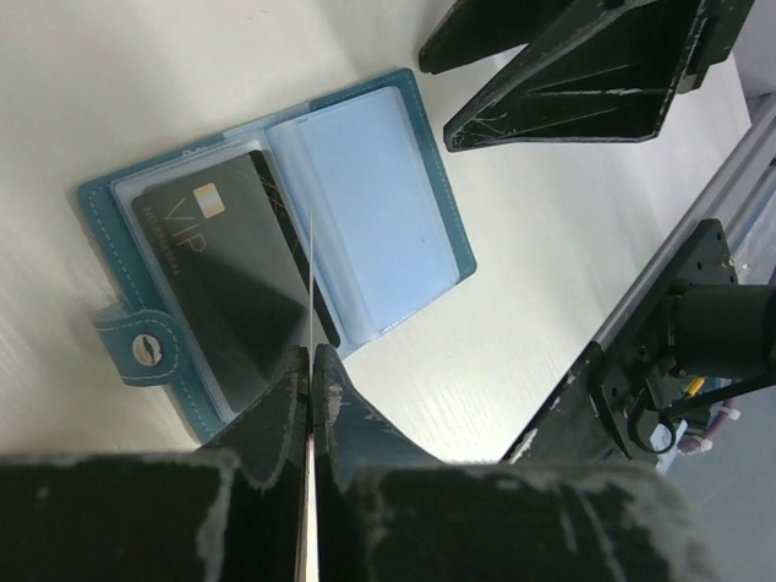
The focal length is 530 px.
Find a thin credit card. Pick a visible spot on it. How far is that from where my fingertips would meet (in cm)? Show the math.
Where the fingertips would meet: pixel (312, 356), depth ≈ 14.9 cm
Thin credit card: pixel (214, 223), depth ≈ 19.1 cm
Forward = object depth - fingertip depth = 19.1 - 14.9 = 4.2 cm
Right of the fingertips ≈ -3.6 cm
Down from the fingertips ≈ -4.2 cm
Distance = sqrt(forward^2 + right^2 + down^2) = sqrt(4.2^2 + (-3.6)^2 + (-4.2)^2) = 6.9 cm
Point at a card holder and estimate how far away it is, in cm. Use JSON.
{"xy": [342, 156], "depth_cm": 21.9}
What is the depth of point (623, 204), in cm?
35.0
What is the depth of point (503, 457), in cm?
28.9
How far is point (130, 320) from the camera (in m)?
0.155
